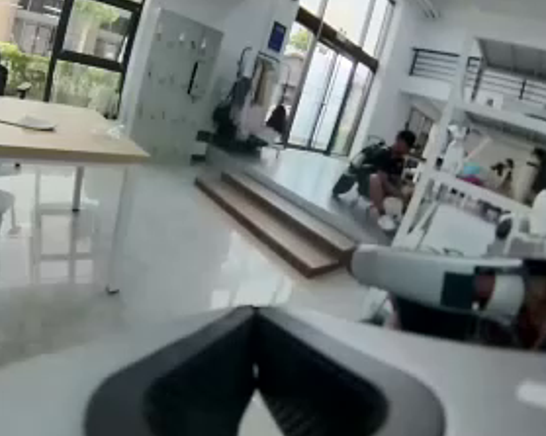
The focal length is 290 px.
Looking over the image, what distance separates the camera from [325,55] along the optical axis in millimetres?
5328

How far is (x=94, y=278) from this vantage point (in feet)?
4.512

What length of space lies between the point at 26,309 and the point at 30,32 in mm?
3226

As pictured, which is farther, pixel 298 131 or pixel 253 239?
pixel 298 131

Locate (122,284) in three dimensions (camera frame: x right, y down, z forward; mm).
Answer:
(-766, 368, 1417)

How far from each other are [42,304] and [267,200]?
2.034 metres

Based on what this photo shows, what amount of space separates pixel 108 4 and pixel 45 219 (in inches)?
111.24

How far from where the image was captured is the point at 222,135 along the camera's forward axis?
164.71 inches

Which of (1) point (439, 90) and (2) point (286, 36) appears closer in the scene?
(2) point (286, 36)

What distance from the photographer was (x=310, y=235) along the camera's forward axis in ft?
8.081

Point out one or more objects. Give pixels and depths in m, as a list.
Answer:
- table [2, 131]: 0.785 m

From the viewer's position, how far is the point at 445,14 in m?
5.843

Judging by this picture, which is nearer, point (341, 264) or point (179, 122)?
point (341, 264)

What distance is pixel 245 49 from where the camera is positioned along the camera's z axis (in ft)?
11.860

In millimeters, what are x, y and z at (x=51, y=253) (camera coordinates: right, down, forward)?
(-1204, 243, 1384)

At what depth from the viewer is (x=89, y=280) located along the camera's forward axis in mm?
1343

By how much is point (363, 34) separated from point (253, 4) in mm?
3351

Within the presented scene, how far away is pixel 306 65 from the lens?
5093 mm
